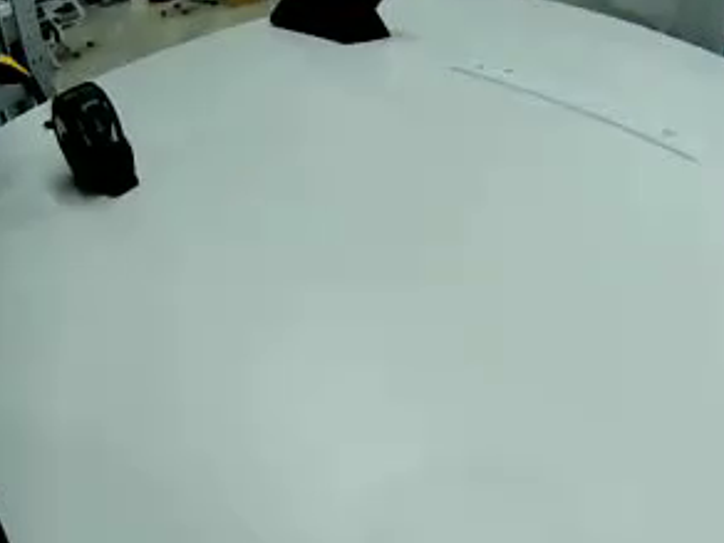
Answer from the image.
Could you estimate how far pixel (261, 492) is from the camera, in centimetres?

20.5 centimetres

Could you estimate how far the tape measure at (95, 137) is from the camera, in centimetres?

38.1 centimetres

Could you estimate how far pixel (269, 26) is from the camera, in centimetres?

75.2 centimetres

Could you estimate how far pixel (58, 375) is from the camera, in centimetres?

25.9 centimetres

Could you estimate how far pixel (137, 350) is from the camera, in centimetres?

27.0 centimetres

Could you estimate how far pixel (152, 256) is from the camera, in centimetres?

33.1 centimetres

